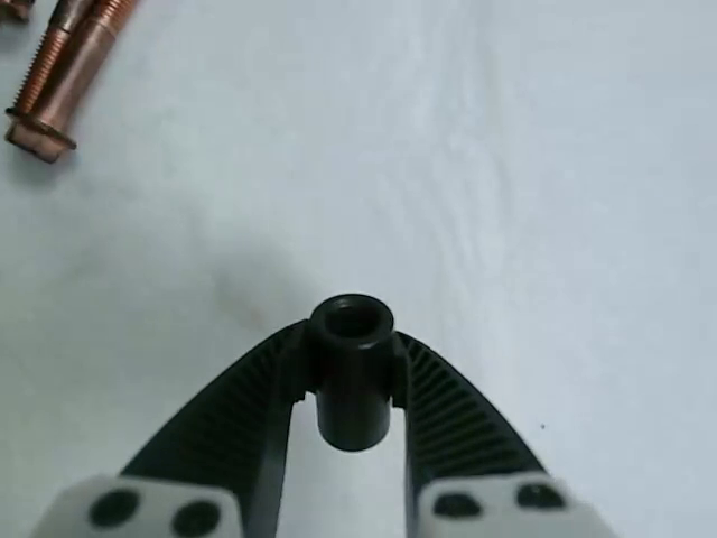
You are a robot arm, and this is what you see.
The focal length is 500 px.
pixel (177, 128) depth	16.6 cm
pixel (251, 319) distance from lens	16.4 cm
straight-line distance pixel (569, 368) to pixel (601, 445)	2.7 cm
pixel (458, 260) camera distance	16.8 cm
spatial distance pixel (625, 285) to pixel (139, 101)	17.2 cm
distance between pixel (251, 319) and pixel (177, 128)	6.7 cm
